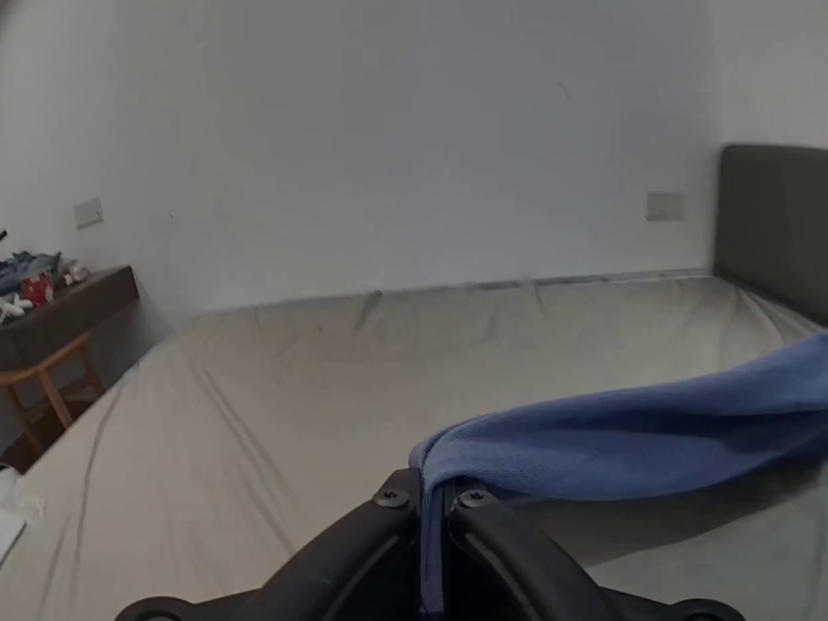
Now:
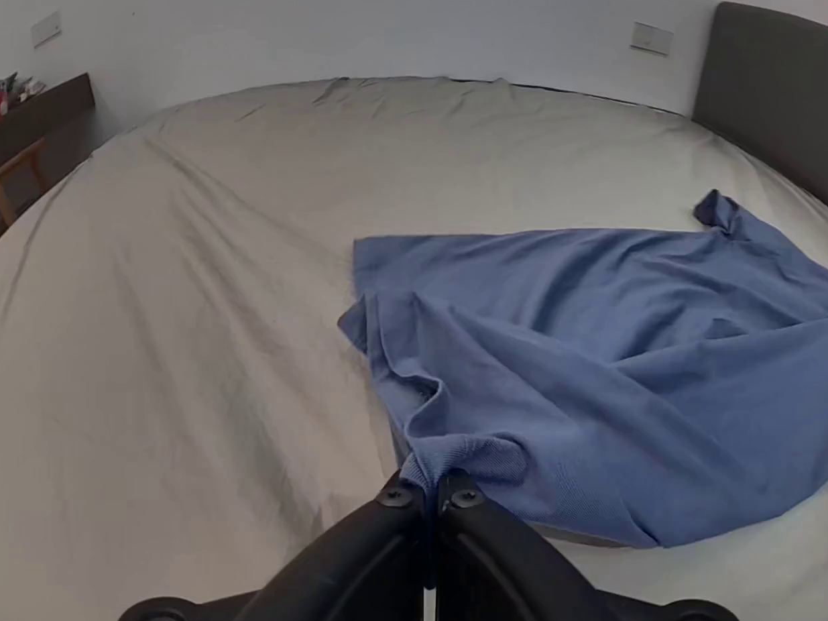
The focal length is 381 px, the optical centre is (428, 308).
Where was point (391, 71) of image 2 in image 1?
[421, 282]
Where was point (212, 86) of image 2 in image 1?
[252, 296]
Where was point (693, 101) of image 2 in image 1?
[712, 257]
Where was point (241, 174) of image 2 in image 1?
[291, 445]
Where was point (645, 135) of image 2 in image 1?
[669, 330]
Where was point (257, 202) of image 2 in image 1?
[311, 490]
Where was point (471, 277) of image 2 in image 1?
hidden
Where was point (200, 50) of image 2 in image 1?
[238, 260]
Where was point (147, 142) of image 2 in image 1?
[194, 365]
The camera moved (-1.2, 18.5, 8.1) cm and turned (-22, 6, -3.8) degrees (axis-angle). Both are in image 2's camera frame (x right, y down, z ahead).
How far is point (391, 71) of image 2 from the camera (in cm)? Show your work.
Match in image 1: (421, 282)
Lens distortion: too large to triangulate
Depth by eye ≈ 103.1 cm
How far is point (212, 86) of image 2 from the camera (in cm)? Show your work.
Match in image 1: (252, 296)
Lens distortion: too large to triangulate
Depth by eye ≈ 97.6 cm
